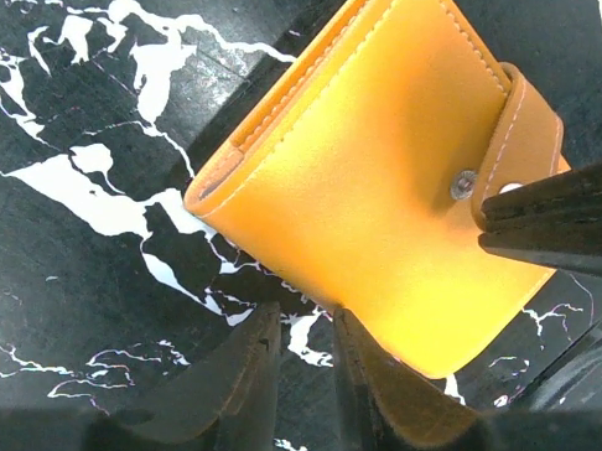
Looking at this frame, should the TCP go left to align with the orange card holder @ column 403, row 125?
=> no
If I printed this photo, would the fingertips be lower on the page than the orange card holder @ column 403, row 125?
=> yes
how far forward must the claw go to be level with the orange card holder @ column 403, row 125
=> 0.02 meters
